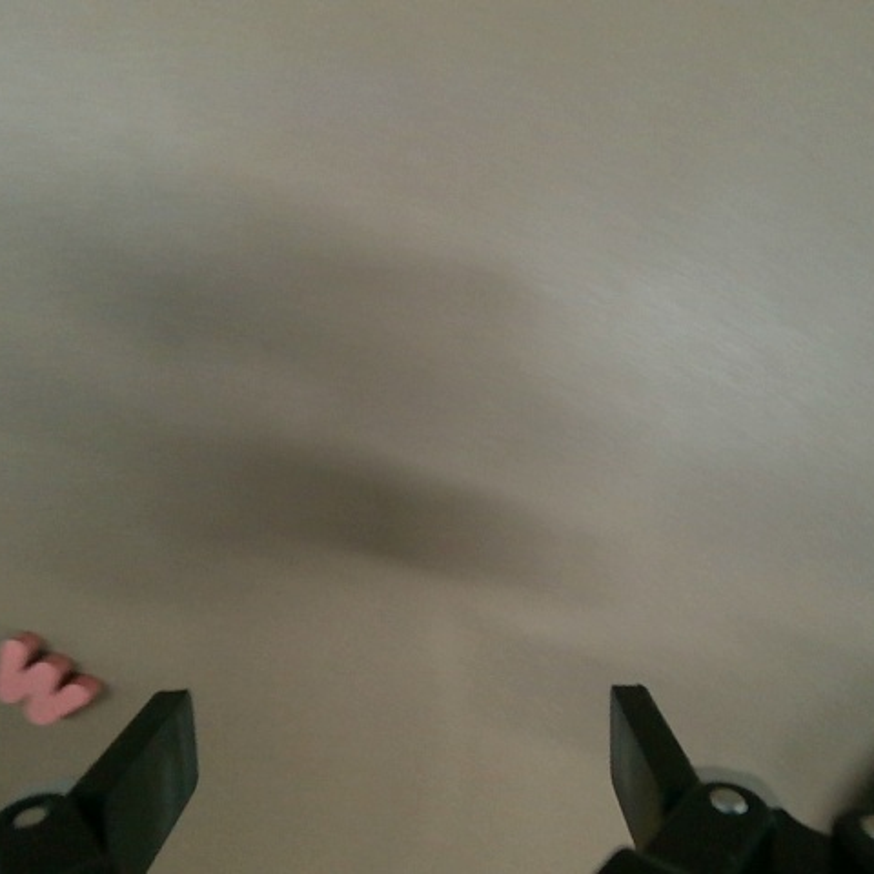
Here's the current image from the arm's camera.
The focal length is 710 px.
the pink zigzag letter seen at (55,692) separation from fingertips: 165 mm
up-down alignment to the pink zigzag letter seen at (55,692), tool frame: down by 43 mm
